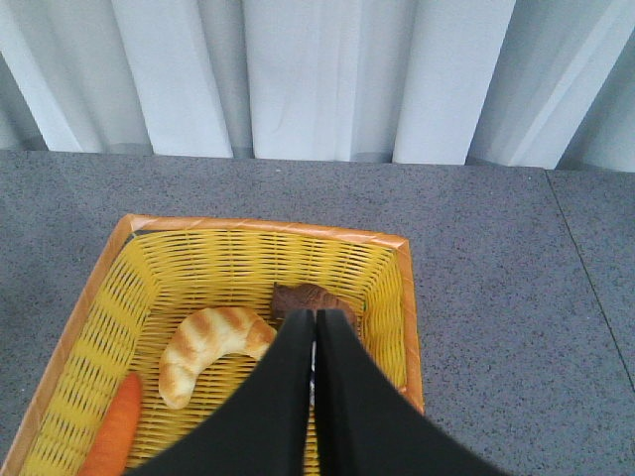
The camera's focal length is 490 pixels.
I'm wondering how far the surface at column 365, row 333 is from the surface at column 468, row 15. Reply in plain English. Measured in 3D, the distance from the surface at column 468, row 15 to the surface at column 365, row 333 is 32.5 centimetres.
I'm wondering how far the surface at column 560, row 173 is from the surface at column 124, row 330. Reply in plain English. Measured in 3D, the distance from the surface at column 124, row 330 to the surface at column 560, row 173 is 55.5 centimetres.
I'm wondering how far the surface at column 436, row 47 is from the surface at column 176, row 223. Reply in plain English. Measured in 3D, the distance from the surface at column 176, row 223 to the surface at column 436, row 47 is 32.0 centimetres.
